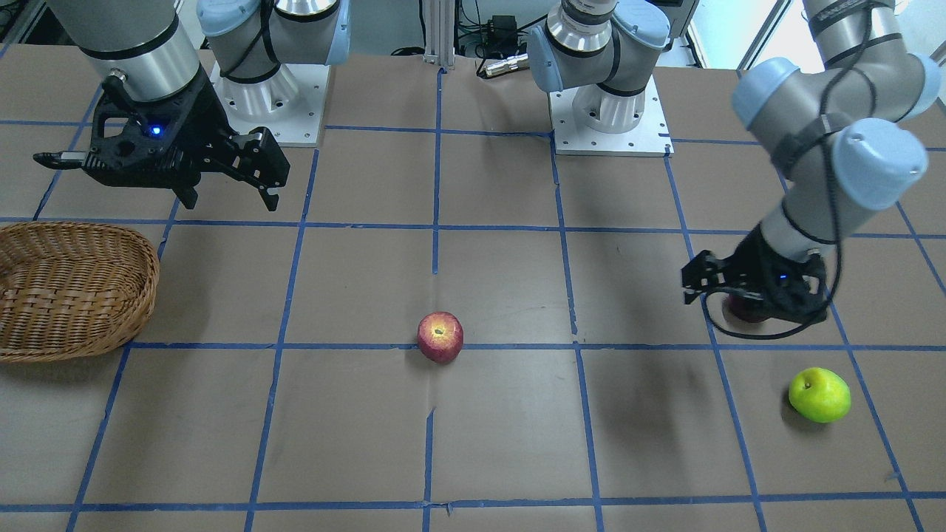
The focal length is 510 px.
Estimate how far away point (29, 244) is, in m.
0.86
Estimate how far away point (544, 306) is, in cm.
89.9
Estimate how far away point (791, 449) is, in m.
0.80
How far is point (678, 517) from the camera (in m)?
0.74
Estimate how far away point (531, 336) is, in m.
0.87
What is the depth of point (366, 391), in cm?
81.1
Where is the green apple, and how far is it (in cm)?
(819, 394), 76.8 cm
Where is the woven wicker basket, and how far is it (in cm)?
(68, 290), 85.4 cm
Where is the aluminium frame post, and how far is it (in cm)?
(437, 15), 109.0 cm
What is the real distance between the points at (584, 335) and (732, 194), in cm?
46.0
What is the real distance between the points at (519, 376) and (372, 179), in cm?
48.8
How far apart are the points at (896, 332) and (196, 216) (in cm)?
127.2
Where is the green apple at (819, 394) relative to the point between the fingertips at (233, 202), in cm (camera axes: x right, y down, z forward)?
78.6, 26.2, 19.1
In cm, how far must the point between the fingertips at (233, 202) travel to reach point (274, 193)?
6.2
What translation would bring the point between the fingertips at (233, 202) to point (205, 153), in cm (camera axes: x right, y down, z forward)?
1.4, -3.6, -8.6
